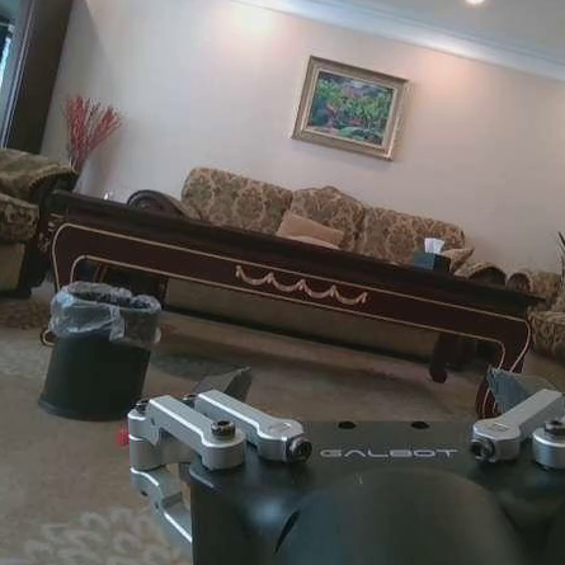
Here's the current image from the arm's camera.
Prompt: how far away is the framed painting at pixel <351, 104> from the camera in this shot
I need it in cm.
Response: Depth: 391.3 centimetres.

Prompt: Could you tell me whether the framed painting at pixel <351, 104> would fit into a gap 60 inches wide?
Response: Yes

